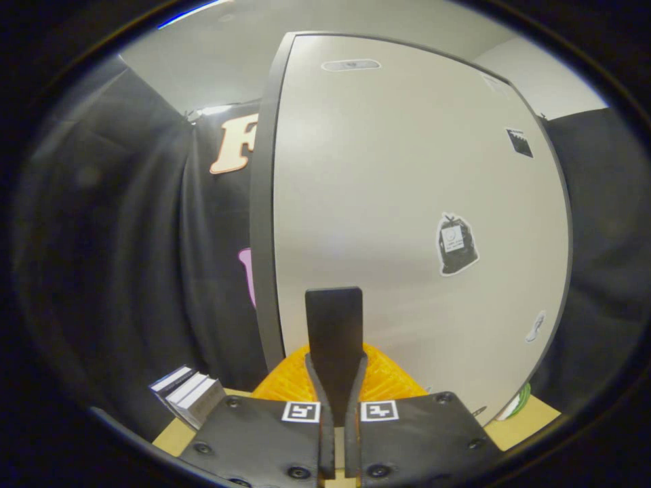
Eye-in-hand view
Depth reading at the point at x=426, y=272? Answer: around 145 mm
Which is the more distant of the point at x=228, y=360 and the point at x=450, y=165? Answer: the point at x=228, y=360
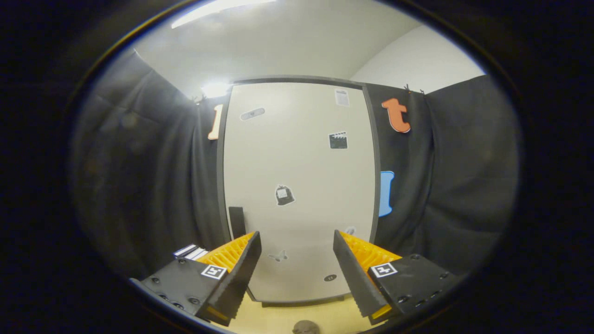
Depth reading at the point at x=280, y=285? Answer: around 307 mm
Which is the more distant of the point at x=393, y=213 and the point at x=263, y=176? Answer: the point at x=393, y=213
